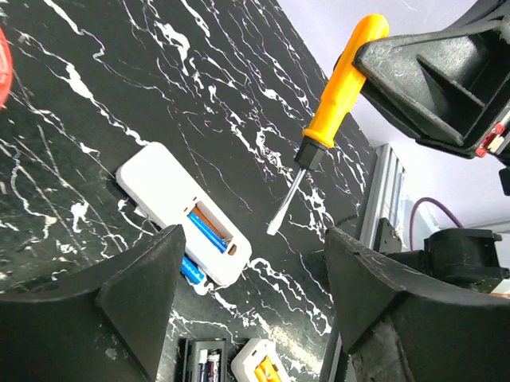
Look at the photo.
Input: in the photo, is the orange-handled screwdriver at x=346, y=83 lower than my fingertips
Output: no
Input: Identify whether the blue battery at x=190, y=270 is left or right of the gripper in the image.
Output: left
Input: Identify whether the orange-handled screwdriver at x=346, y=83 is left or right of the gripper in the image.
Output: right
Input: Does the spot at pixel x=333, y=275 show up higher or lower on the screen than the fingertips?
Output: lower
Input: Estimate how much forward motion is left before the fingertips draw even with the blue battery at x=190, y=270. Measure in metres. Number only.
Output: 0.031
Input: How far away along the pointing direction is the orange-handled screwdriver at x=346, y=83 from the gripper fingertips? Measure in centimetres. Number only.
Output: 7.1
